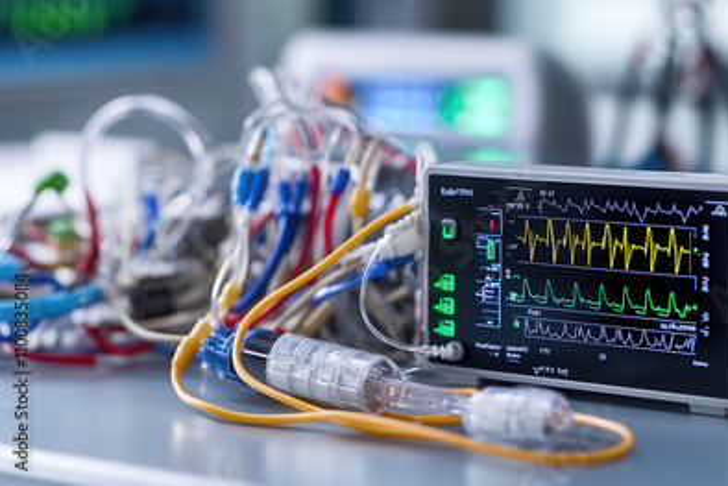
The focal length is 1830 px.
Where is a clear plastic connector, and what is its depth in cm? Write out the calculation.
Pixel: (392, 390)
Opposite edges: (266, 361), (570, 427)
Size in the image = sqrt((570 - 266)**2 + (427 - 361)**2) = 311 px
Actual size ~ 13.0 cm
Depth = focal length * actual size / size in the image = 1830 * 13.0 / 311 = 76.5 cm
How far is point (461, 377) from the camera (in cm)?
82.5
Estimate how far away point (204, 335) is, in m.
0.830
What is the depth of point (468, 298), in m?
0.814
